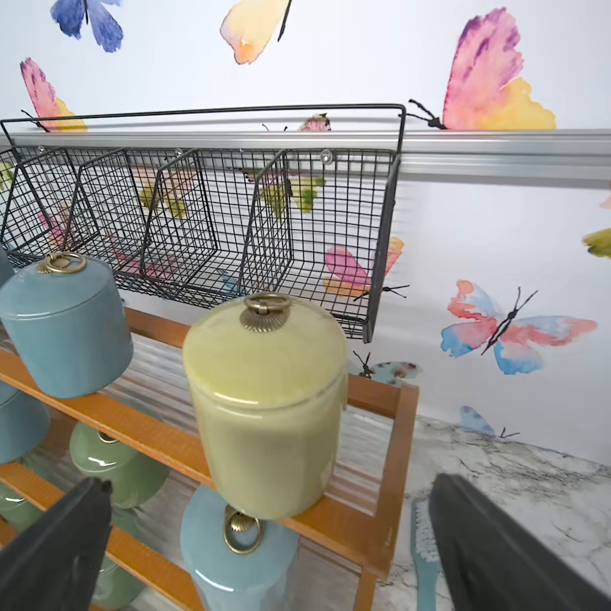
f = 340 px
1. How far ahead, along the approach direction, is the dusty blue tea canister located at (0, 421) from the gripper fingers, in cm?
19.2
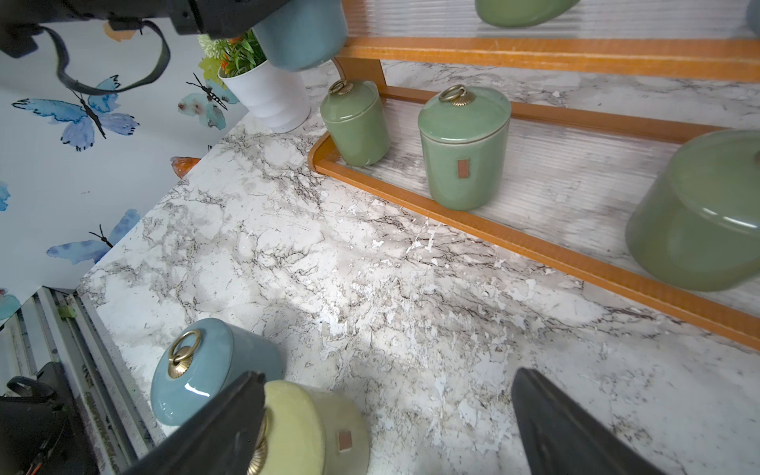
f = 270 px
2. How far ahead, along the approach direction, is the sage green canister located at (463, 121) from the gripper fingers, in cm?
17.4
